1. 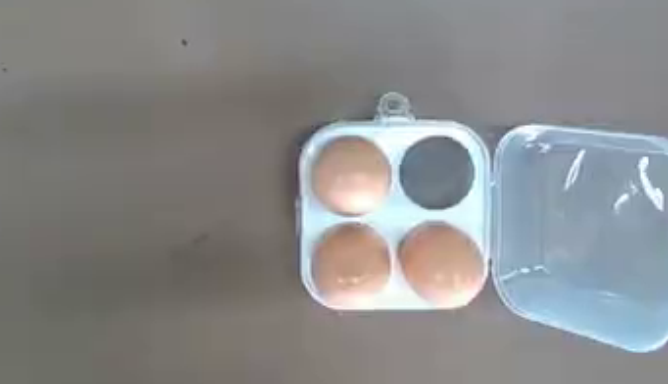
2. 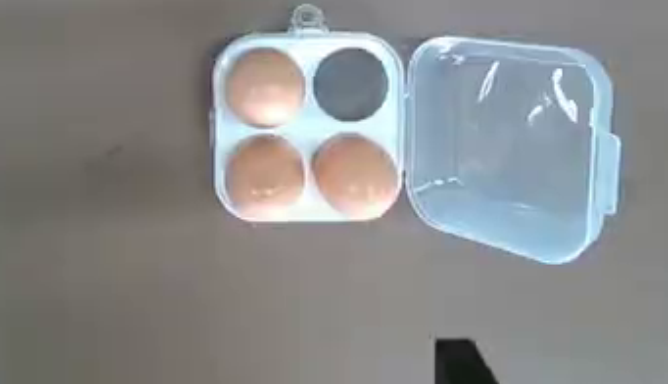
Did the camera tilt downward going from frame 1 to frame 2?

yes

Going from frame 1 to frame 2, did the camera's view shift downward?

yes

